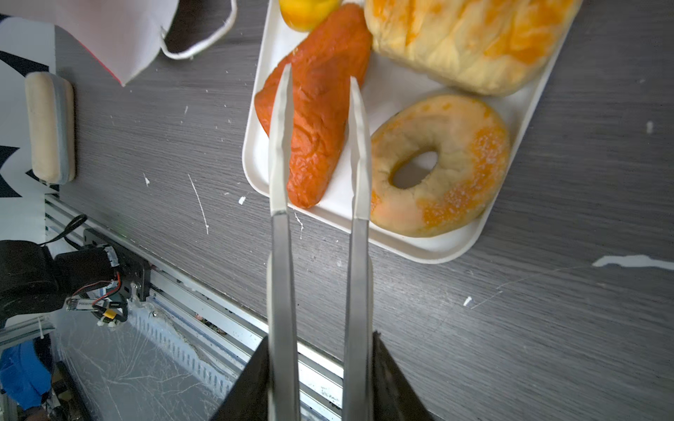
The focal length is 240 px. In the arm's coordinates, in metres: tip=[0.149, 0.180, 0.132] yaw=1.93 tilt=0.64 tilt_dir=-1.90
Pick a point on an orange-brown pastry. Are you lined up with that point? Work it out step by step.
Orange-brown pastry: at (481, 46)
Where the gripper would land, going straight down: (319, 347)
Offset right in the image ≈ 0.054 m
Offset up in the image ≈ 0.130 m
Image right, in the arm's axes = (cos(yaw), sin(yaw)) = (cos(1.93), sin(1.93)) = (-0.352, 0.936)
Image up, in the arm's axes = (-sin(yaw), cos(yaw)) = (-0.936, -0.352)
Move = offset right × image right + offset up × image up = 0.054 × (-0.352, 0.936) + 0.130 × (-0.936, -0.352) = (-0.141, 0.005) m
New position = tip + move = (0.149, 0.180) + (-0.141, 0.005) = (0.008, 0.185) m
Distance to move = √((-0.141)² + 0.005²) = 0.141 m
Lined up (within 0.02 m)? 0.141 ≥ 0.02, so no
